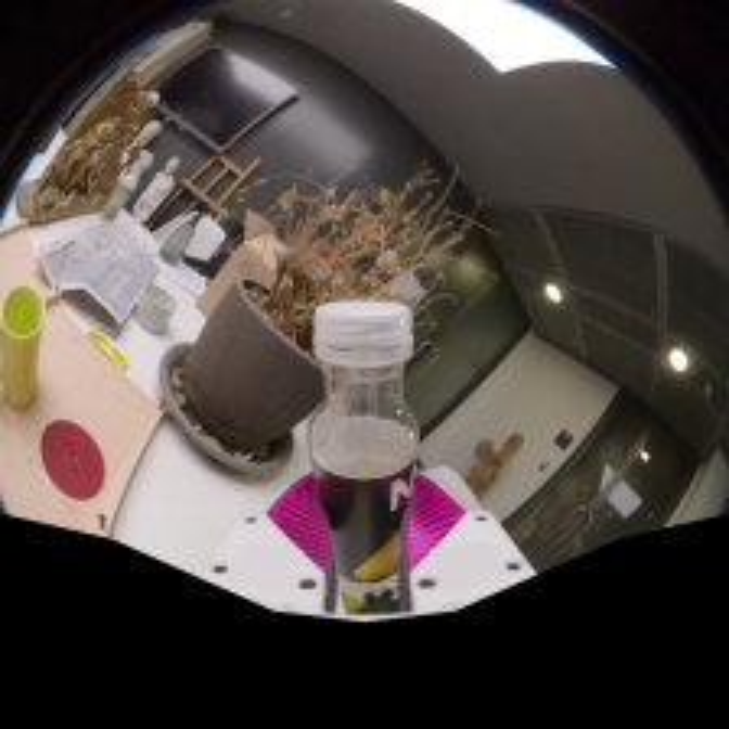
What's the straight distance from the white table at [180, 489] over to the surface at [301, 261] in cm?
33.6 cm

